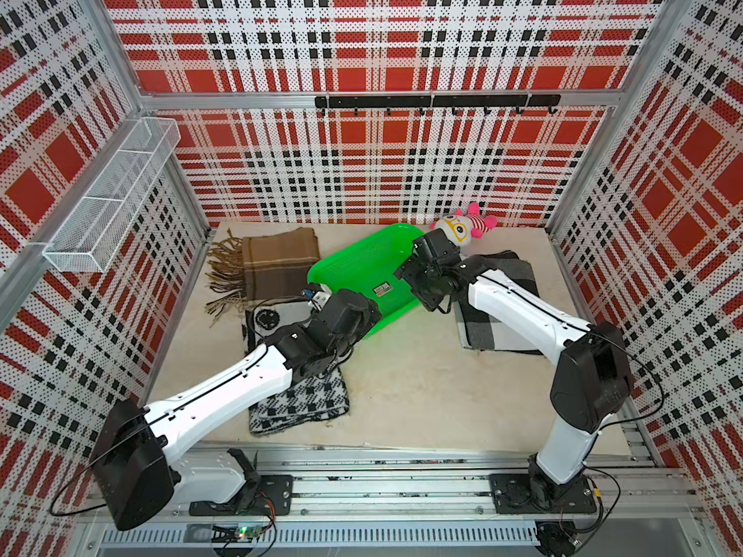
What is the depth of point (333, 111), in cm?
96.4
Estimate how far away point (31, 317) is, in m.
0.628
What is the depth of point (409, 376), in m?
0.917
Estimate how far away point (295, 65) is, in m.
0.866
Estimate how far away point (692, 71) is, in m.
0.751
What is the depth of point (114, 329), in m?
0.842
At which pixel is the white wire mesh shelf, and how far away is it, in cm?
(89, 241), 69.5 cm
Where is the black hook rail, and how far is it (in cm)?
(387, 102), 89.8 cm
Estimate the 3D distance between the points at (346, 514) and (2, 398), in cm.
62.5
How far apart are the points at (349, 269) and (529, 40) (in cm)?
69.9
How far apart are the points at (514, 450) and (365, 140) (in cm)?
85.8
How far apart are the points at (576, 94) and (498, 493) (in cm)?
93.6
